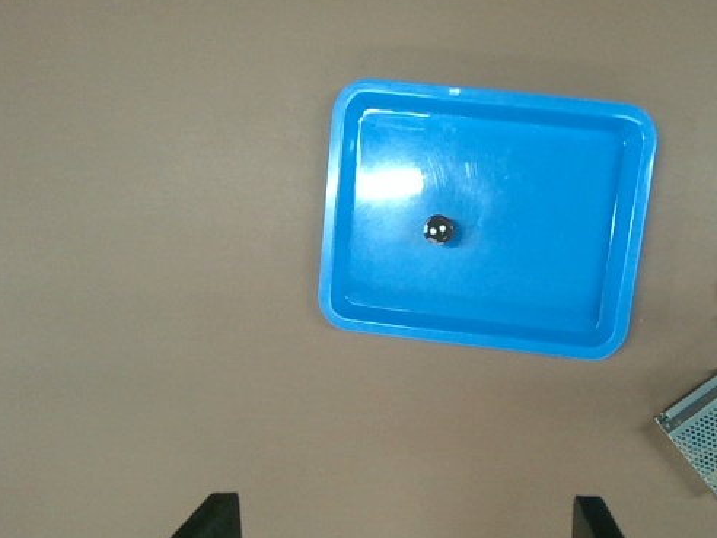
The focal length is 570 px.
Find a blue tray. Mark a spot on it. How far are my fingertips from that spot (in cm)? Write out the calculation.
Where the fingertips would meet: at (406, 527), depth ~ 16.4 cm
Blue tray: at (535, 180), depth ~ 60.8 cm
Ahead = object depth - fingertip depth = 60.8 - 16.4 = 44.4 cm
Right of the fingertips ~ 11.1 cm
Down from the fingertips ~ -20.6 cm
Straight-line distance = sqrt(ahead**2 + right**2 + down**2) = sqrt(44.4**2 + 11.1**2 + (-20.6)**2) = 50.2 cm
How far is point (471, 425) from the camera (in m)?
0.65
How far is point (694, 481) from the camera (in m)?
0.65
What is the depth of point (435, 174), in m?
0.61
